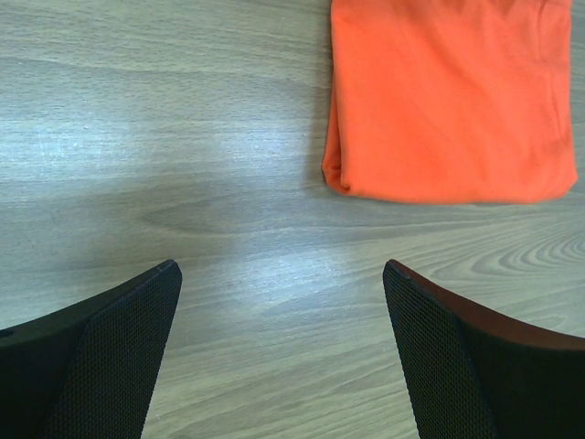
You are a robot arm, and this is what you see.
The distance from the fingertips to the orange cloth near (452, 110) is 18 centimetres.
